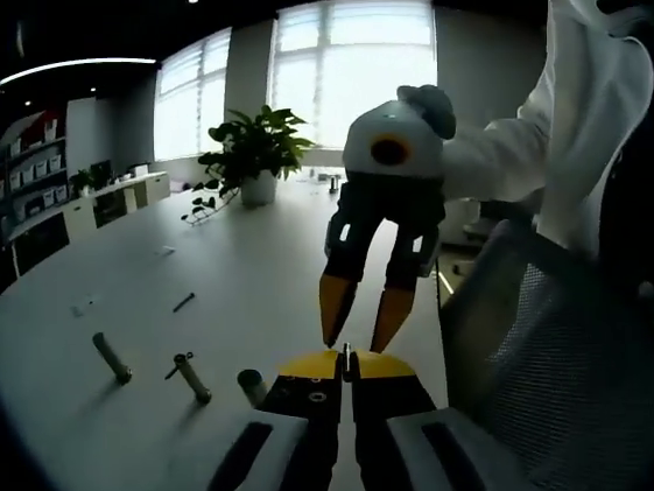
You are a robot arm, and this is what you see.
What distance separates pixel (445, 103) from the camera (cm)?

I'd say 14.3 centimetres.

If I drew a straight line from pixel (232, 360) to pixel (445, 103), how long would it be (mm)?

It comes to 326 millimetres.

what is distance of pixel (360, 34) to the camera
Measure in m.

1.869 metres, roughly.

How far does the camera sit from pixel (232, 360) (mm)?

Estimated at 251 millimetres.

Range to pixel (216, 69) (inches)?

Maybe 99.0 inches.

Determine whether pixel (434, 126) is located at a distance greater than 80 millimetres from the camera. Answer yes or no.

yes

